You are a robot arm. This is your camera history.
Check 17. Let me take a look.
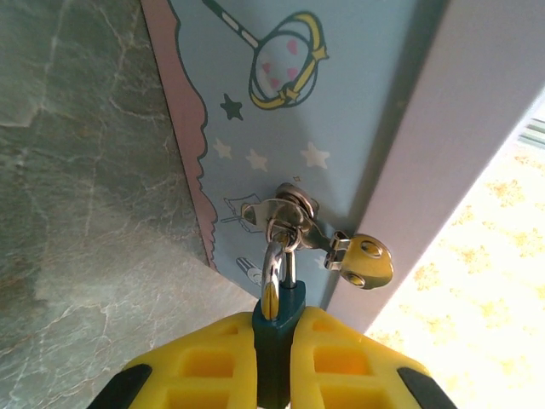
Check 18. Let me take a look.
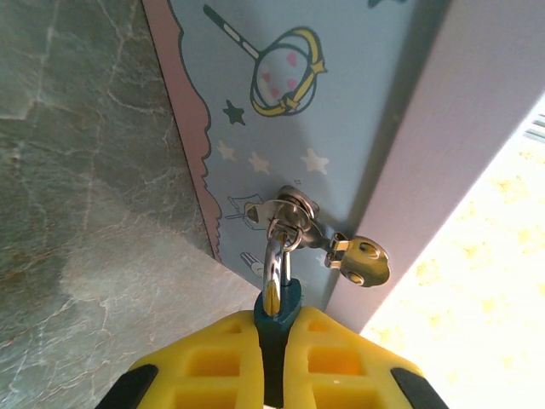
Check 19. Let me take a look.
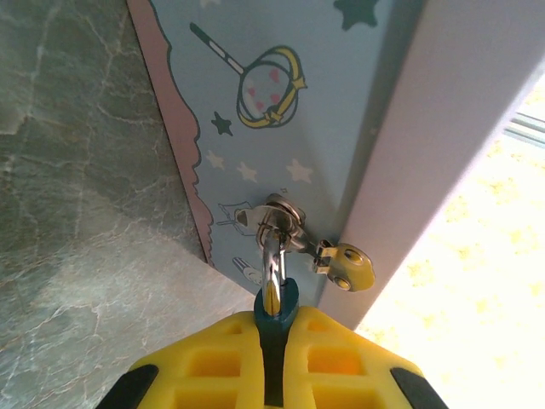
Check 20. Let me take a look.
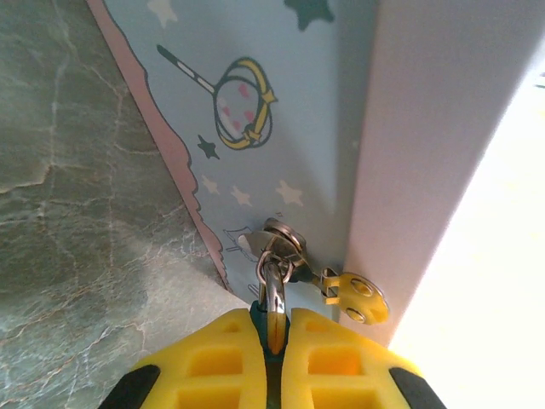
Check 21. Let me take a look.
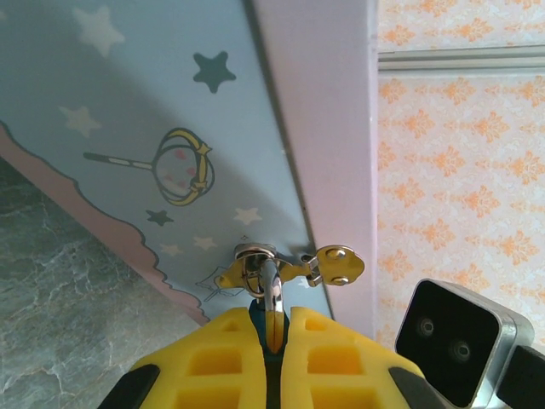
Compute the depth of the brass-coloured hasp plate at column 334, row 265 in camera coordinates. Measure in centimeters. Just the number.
9.1
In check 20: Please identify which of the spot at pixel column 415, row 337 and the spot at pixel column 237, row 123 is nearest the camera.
spot at pixel column 237, row 123
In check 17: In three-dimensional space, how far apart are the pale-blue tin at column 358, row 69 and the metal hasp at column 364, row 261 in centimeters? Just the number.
4.4
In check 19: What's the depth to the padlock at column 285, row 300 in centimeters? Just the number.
8.3
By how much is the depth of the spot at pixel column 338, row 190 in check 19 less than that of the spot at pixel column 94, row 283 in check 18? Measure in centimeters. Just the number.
3.3
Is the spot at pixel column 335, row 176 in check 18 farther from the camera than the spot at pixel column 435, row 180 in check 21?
no
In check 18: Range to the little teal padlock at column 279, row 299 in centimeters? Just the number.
7.9
